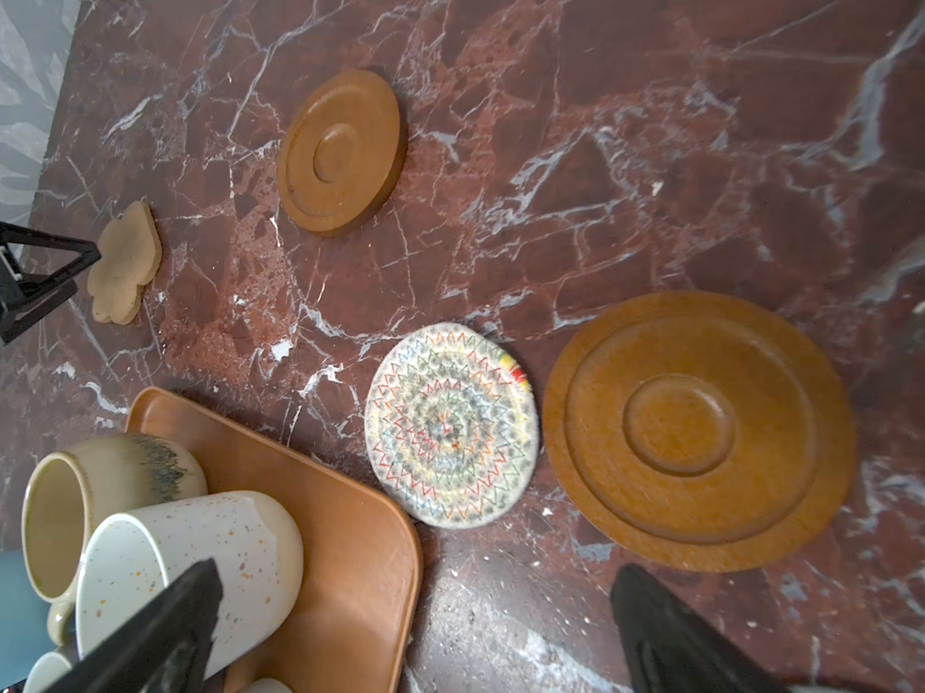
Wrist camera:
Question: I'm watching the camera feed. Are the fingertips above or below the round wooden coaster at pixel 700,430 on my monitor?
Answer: Below.

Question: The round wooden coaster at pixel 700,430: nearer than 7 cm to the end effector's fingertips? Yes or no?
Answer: No.

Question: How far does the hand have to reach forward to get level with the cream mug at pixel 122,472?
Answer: 13.5 cm.

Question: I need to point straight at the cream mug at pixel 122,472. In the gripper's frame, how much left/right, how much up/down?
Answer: Left by 18.2 cm / down by 9.0 cm.

